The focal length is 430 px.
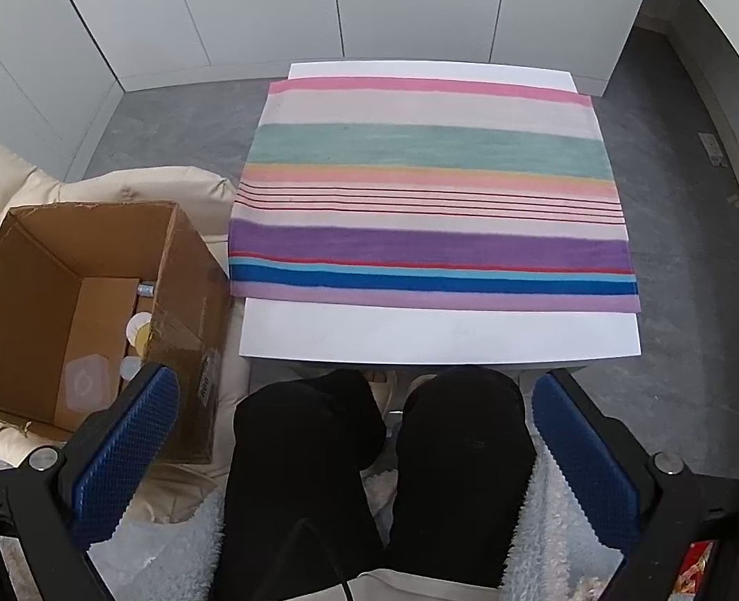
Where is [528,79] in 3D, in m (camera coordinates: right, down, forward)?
(0.301, -0.399, 0.679)

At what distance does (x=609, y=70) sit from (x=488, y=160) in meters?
0.95

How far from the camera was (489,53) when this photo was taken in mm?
1142

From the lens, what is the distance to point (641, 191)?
1106mm

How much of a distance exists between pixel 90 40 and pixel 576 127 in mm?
1541

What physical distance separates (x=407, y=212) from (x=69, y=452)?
1.840 ft

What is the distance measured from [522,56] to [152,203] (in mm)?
1212

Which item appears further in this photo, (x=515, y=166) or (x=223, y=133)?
(x=223, y=133)

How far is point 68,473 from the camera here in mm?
66

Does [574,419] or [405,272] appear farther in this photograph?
[405,272]

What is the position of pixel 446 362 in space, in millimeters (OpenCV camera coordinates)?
(95, 79, 528)

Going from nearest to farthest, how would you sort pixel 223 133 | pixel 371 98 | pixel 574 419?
pixel 574 419
pixel 371 98
pixel 223 133

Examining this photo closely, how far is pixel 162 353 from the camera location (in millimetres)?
389

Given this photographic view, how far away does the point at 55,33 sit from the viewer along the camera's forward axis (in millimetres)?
892

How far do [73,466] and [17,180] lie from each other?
722 mm

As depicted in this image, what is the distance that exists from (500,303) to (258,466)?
0.36 m

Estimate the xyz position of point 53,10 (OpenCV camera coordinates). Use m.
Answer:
(-1.008, -0.881, 0.843)

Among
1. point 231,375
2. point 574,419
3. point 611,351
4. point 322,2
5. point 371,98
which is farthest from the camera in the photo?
point 322,2

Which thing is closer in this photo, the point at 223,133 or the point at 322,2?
the point at 322,2

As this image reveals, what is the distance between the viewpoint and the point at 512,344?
0.53 metres

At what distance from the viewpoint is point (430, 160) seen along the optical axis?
62.5cm

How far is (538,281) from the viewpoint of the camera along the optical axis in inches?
21.83

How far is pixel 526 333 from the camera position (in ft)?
1.75
